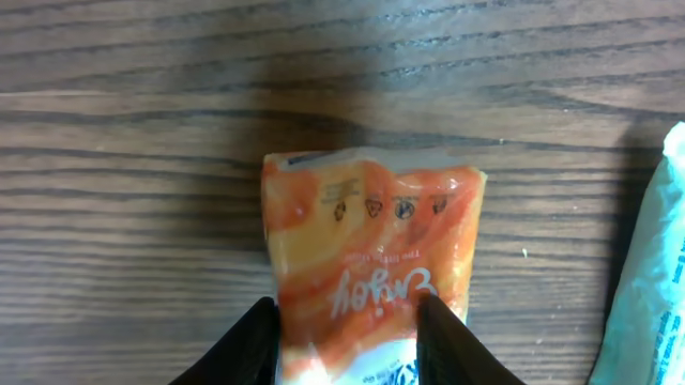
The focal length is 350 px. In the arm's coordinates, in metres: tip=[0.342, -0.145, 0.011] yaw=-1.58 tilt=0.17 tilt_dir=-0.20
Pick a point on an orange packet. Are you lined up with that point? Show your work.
Orange packet: at (371, 209)
Going straight down, the gripper lands at: (340, 316)
Offset right in the picture ≈ 0.007 m
Offset up in the picture ≈ 0.033 m
Picture right, in the arm's axes = (cos(yaw), sin(yaw)) = (cos(-1.58), sin(-1.58)) = (-0.009, -1.000)
Picture up, in the arm's axes = (-sin(yaw), cos(yaw)) = (1.000, -0.009)
Move = offset right × picture right + offset up × picture up = 0.007 × (-0.009, -1.000) + 0.033 × (1.000, -0.009) = (0.033, -0.007) m
New position = tip + move = (0.342, -0.145) + (0.033, -0.007) = (0.375, -0.152) m
Distance to move = √(0.033² + (-0.007)²) = 0.034 m
Lined up (within 0.02 m)? 0.034 ≥ 0.02, so no
